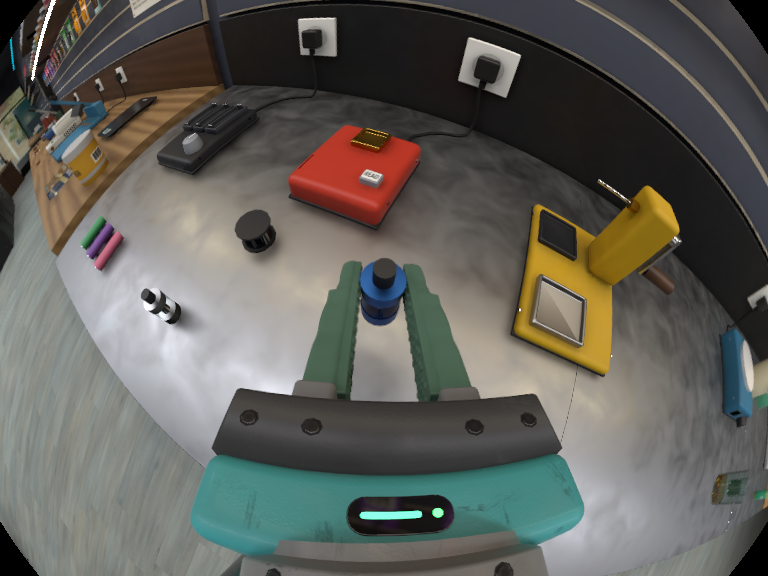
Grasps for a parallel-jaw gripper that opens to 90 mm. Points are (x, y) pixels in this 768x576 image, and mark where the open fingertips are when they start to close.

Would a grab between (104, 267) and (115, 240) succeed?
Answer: No

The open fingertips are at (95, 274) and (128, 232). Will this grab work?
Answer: Yes

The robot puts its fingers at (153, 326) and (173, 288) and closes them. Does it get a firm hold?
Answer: Yes

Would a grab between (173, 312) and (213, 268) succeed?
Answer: No

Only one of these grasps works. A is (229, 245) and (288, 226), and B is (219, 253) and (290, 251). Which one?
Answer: A

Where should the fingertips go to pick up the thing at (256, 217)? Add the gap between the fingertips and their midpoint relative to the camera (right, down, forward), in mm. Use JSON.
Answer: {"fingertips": [[234, 248], [281, 222]], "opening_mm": 63, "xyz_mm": [-141, -59, 277]}

